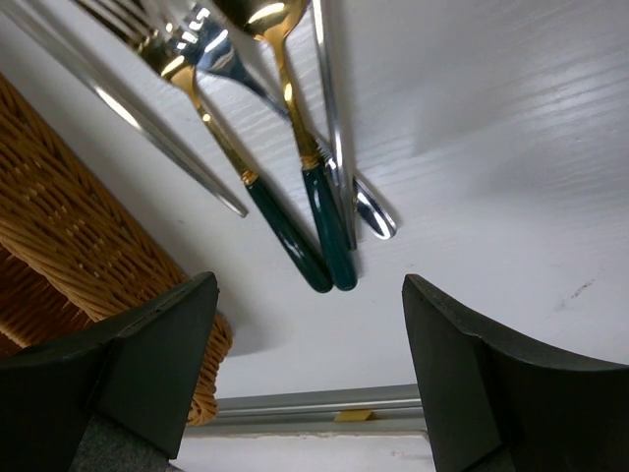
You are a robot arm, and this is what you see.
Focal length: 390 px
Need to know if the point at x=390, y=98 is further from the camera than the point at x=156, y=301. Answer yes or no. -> Yes
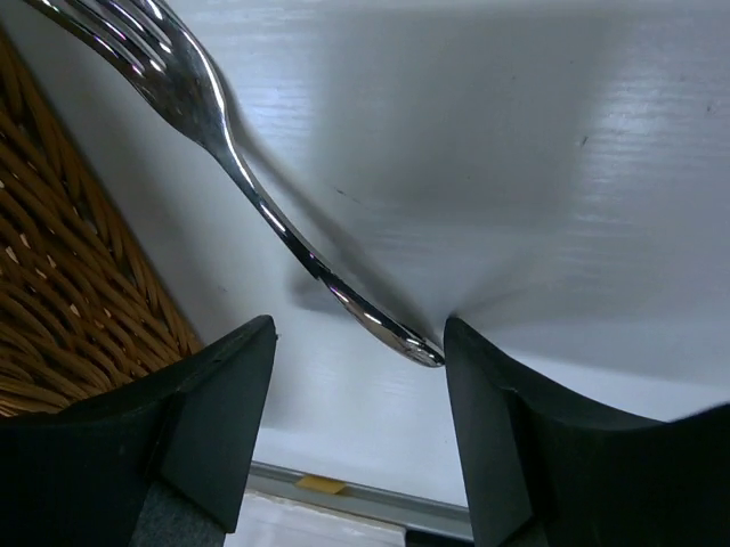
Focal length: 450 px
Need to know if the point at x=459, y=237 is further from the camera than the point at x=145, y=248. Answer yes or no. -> No
